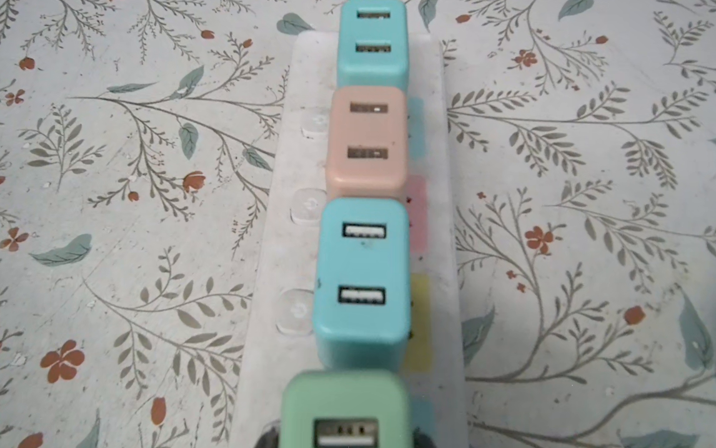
As the crow flies, point 54,91 to the white power strip located at 262,346 is 20.8 cm.
Measured from the camera, point 512,261 is 19.6 cm away.
The white power strip located at 262,346 appears at a camera distance of 14.9 cm.
